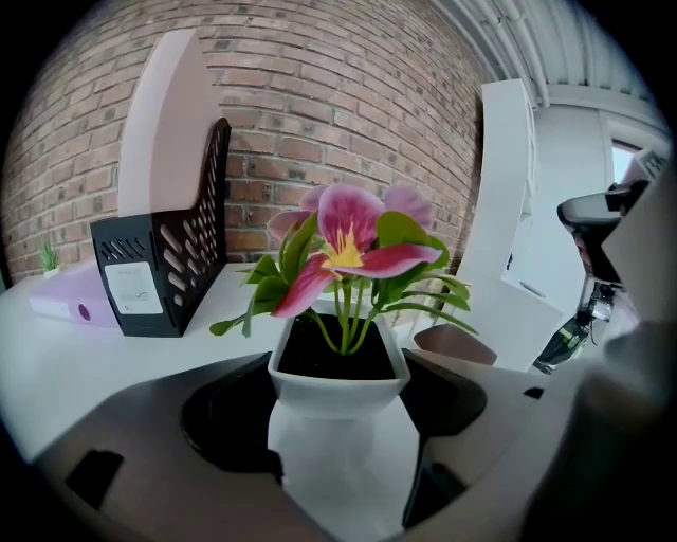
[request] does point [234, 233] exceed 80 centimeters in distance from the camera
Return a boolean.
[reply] False
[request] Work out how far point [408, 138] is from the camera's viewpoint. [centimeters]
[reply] Depth: 44.0 centimeters.
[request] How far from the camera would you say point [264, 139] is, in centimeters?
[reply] Roughly 29.1 centimeters.
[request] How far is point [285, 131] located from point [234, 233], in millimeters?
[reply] About 279 millimeters, straight-line.
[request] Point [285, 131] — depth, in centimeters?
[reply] About 30.2 centimeters.
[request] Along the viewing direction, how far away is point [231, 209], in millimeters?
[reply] Estimated at 321 millimeters.
